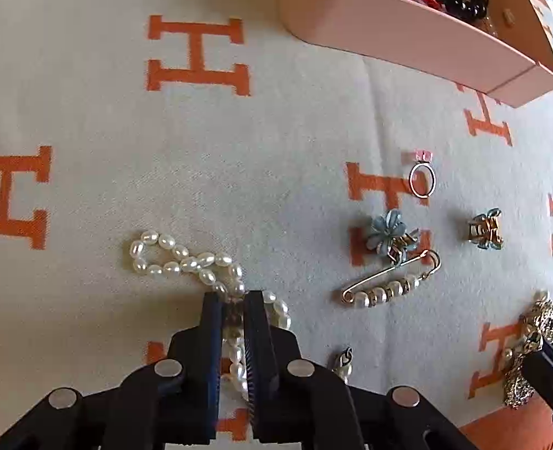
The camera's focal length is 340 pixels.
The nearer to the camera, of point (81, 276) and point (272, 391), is point (272, 391).
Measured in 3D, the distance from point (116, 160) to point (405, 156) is 5 in.
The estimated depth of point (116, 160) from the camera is 5 in.
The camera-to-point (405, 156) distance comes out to 6 in.
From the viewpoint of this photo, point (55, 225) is 4 in away.
